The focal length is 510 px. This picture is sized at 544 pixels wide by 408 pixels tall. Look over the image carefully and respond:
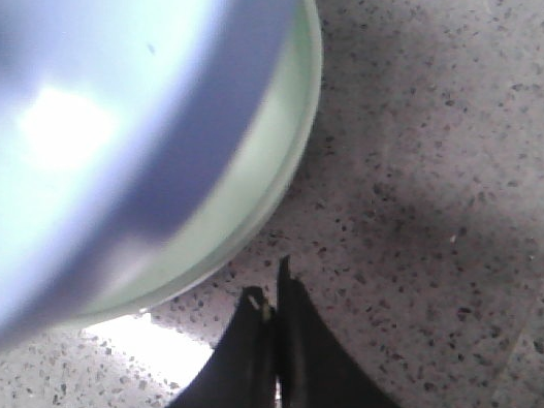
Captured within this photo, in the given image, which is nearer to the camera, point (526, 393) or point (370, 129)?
point (526, 393)

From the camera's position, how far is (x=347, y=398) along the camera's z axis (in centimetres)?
7.2

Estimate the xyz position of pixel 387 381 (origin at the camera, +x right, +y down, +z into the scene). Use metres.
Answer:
(0.035, 0.054, 0.158)

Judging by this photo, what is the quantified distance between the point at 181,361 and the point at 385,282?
2.80 inches

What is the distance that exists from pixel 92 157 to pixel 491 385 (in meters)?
0.134

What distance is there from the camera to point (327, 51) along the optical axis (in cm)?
19.0

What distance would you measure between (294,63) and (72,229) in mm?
80

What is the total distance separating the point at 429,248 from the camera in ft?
0.544

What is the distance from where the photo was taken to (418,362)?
158mm

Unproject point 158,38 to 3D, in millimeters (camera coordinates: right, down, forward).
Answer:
(-27, -40, 121)

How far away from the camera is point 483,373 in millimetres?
154

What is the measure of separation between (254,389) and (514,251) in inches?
4.62

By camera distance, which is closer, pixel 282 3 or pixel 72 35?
pixel 282 3

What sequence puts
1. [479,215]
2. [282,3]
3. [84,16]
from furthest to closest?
[479,215]
[84,16]
[282,3]

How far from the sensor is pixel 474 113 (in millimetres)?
175

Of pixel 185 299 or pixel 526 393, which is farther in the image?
pixel 185 299

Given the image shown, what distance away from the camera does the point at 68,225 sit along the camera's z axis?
0.108 m

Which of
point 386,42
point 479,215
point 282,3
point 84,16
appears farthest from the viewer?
point 386,42

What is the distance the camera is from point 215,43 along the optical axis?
0.100m

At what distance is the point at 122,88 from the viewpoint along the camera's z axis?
0.136 m

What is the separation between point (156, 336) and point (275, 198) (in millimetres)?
61

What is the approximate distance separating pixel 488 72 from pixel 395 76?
31mm

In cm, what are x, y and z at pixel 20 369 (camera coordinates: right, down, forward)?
(-8.6, 5.6, 17.6)
